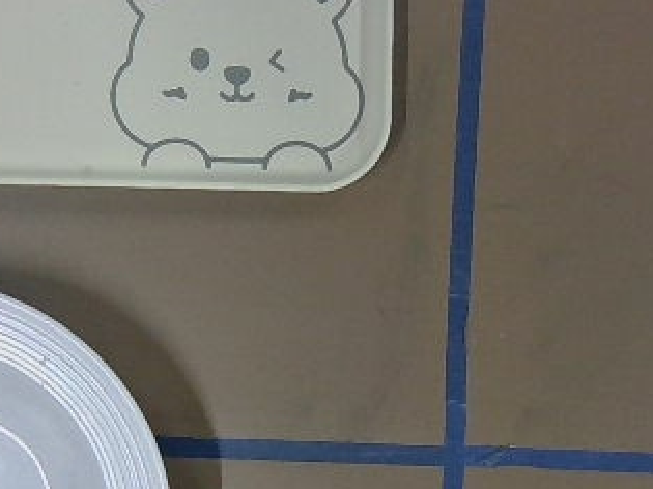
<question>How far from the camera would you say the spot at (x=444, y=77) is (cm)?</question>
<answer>It's 45.9 cm away.</answer>
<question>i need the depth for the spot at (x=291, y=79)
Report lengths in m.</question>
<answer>It's 0.459 m away.</answer>
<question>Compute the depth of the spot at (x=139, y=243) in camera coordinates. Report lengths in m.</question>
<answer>Looks like 0.462 m.</answer>
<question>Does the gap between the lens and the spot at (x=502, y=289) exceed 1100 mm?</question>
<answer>No.</answer>
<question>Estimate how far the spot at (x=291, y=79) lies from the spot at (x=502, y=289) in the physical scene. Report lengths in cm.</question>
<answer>13.9 cm or so.</answer>
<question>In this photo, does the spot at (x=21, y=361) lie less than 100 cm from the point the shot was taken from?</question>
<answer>Yes.</answer>
